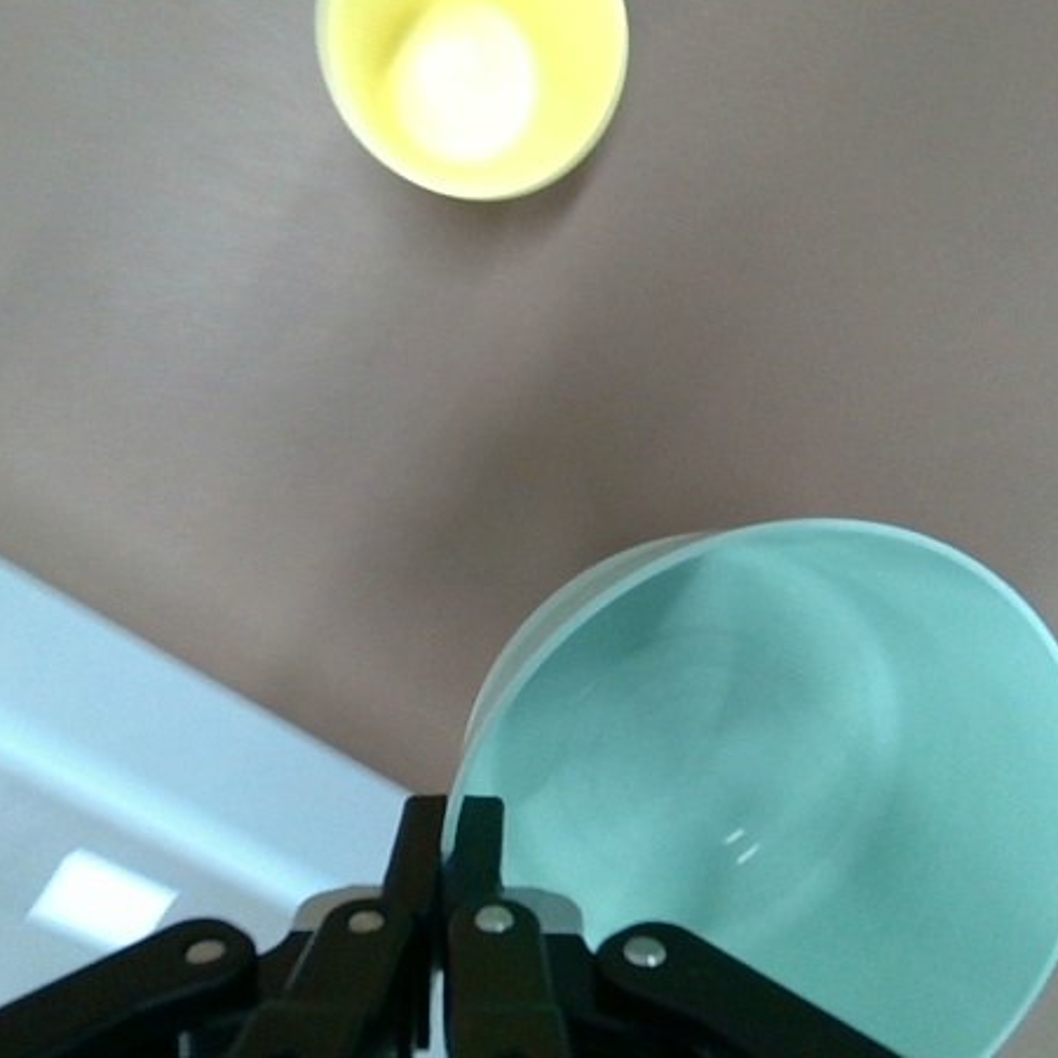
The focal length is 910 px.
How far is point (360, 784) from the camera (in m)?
0.355
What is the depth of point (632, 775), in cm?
21.3
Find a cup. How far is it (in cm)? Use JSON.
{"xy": [472, 48], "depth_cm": 29.4}
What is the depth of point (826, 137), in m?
0.320
